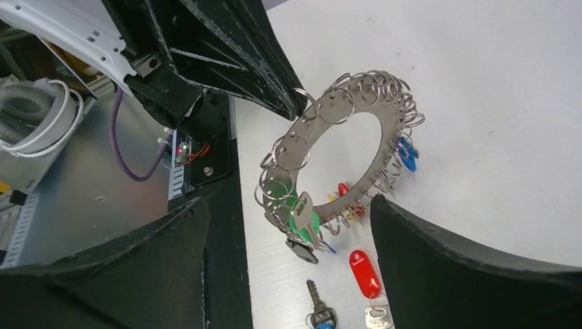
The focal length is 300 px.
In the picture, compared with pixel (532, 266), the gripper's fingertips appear higher.
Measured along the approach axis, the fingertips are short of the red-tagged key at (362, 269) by 3.0 centimetres.
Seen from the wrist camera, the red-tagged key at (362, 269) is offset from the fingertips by 7.4 centimetres to the right.
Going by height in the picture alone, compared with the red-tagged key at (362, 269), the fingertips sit higher.
